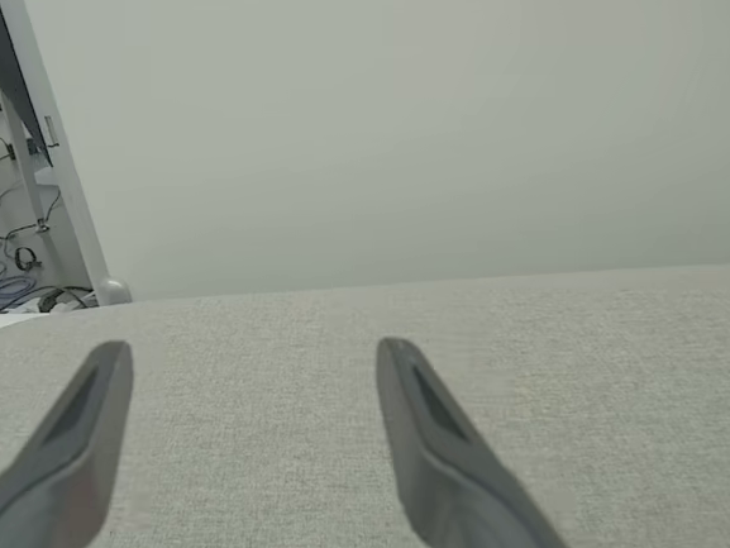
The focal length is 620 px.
viewer distance to the pale wall panel seen at (497, 74)	0.618 meters
distance camera to the spot at (610, 42)	0.600 meters
true distance the pale wall panel seen at (497, 74) to the spot at (448, 1)	0.080 meters
